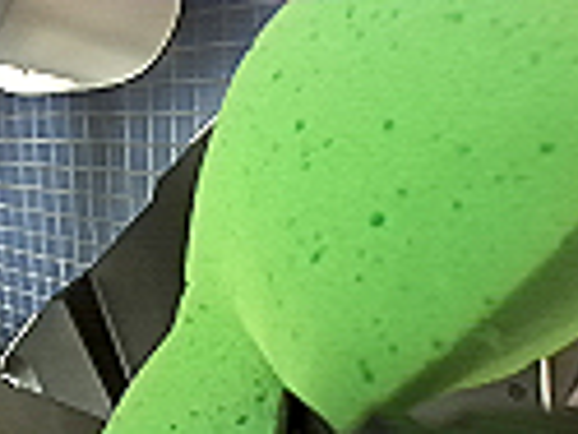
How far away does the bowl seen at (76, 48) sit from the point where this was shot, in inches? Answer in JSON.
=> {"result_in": 21.9}
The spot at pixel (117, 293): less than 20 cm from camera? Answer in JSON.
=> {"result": false}
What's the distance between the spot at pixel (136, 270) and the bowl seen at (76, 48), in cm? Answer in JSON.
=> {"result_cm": 34.7}
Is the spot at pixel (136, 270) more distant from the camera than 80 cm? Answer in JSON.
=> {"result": false}
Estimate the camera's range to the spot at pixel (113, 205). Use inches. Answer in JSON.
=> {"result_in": 29.6}
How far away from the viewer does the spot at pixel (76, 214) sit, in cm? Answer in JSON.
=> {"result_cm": 79.9}
